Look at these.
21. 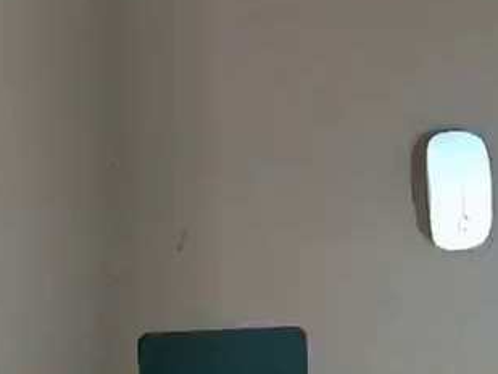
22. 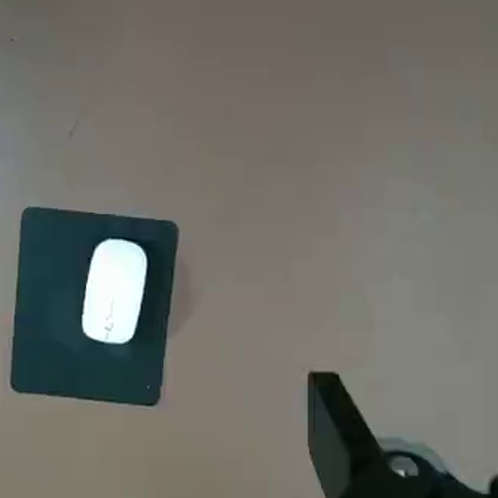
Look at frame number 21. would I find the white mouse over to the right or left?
right
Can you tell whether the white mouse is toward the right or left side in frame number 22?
left
